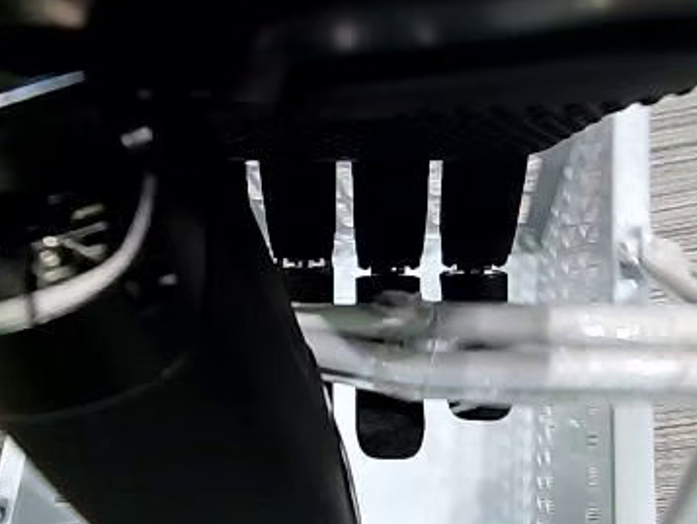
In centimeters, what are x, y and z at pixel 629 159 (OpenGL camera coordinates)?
(10.1, 3.6, -22.0)

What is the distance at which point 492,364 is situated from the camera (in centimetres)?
8.0

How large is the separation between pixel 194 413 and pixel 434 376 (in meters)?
0.04

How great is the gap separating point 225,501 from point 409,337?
35mm

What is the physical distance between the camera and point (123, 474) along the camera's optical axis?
2.40 inches

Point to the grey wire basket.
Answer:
(586, 497)

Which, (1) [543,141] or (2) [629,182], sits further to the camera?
(2) [629,182]

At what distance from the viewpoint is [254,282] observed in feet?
0.21

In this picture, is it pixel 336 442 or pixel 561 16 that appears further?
pixel 336 442

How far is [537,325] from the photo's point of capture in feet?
0.27

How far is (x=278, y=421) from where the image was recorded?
0.216 feet

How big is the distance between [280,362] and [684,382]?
0.189 ft

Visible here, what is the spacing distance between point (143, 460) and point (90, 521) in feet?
0.06

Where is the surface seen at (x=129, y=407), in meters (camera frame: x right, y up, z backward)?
(-0.021, -0.014, -0.056)

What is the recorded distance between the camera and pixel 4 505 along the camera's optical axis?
23.2 centimetres

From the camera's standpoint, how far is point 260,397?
64 millimetres

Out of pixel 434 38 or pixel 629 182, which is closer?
pixel 434 38

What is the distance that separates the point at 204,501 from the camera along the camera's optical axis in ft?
0.21
